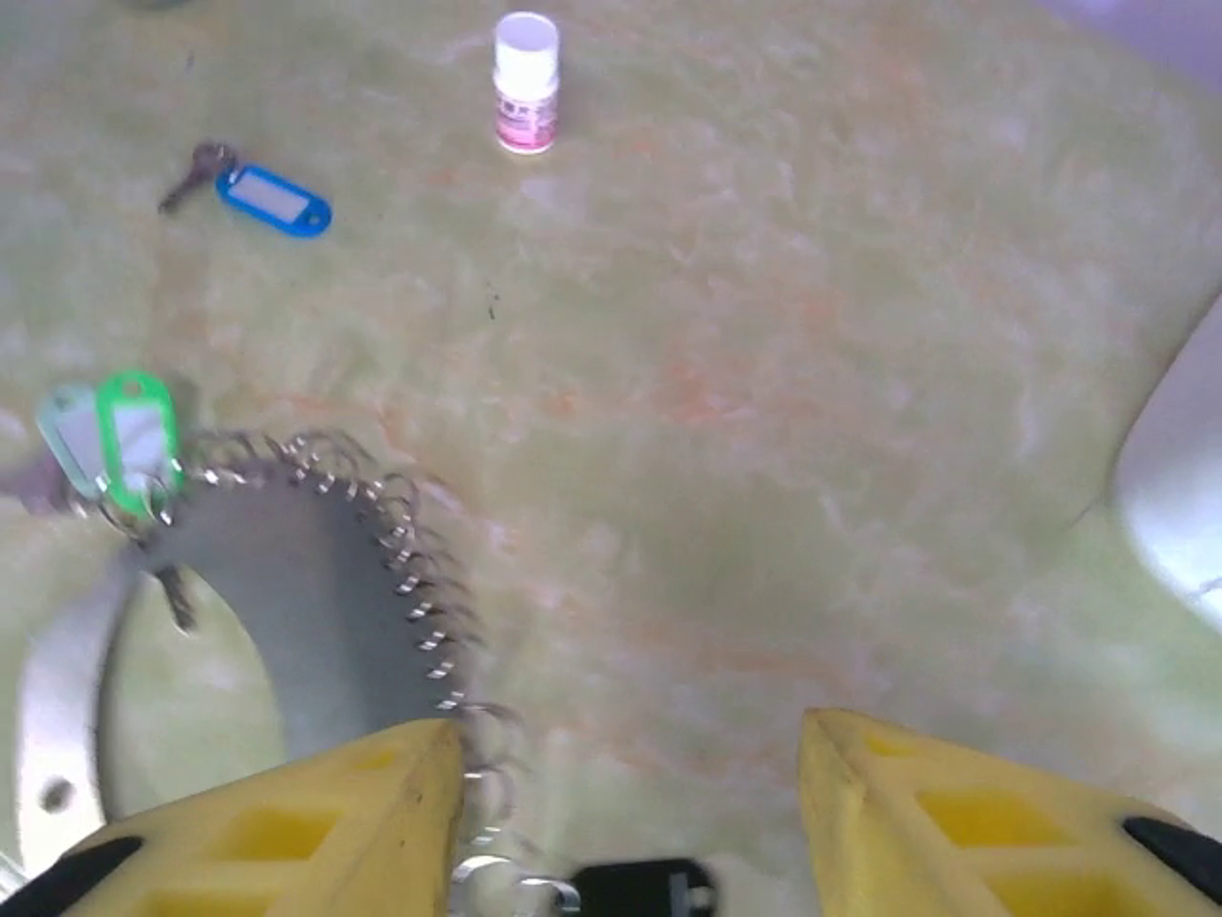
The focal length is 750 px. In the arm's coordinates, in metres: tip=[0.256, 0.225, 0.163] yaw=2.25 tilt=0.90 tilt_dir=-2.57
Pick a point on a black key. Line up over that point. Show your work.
Black key: pixel (640, 889)
Spot straight below the gripper: (567, 798)
Offset right in the picture: about 0.022 m
Offset up in the picture: about -0.025 m
Picture right, in the arm's axes = (cos(yaw), sin(yaw)) = (cos(2.25), sin(2.25)) = (-0.628, 0.778)
Picture up, in the arm's axes = (-sin(yaw), cos(yaw)) = (-0.778, -0.628)
Move = offset right * picture right + offset up * picture up = 0.022 * (-0.628, 0.778) + (-0.025) * (-0.778, -0.628) = (0.006, 0.033) m
Goal = tip + move = (0.256, 0.225) + (0.006, 0.033) = (0.262, 0.258) m
Distance to move = sqrt(0.006^2 + 0.033^2) = 0.034 m
Lined up to begin with (within 0.02 m)? 0.034 >= 0.02, so no
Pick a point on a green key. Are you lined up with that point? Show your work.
Green key: pixel (130, 436)
Spot straight below the gripper: (567, 798)
Offset right in the picture: about -0.149 m
Offset up in the picture: about 0.111 m
Picture right, in the arm's axes = (cos(yaw), sin(yaw)) = (cos(2.25), sin(2.25)) = (-0.628, 0.778)
Picture up, in the arm's axes = (-sin(yaw), cos(yaw)) = (-0.778, -0.628)
Move = offset right * picture right + offset up * picture up = -0.149 * (-0.628, 0.778) + 0.111 * (-0.778, -0.628) = (0.007, -0.186) m
Goal = tip + move = (0.256, 0.225) + (0.007, -0.186) = (0.263, 0.039) m
Distance to move = sqrt(0.007^2 + (-0.186)^2) = 0.186 m
Lined up (within 0.02 m)? 0.186 >= 0.02, so no
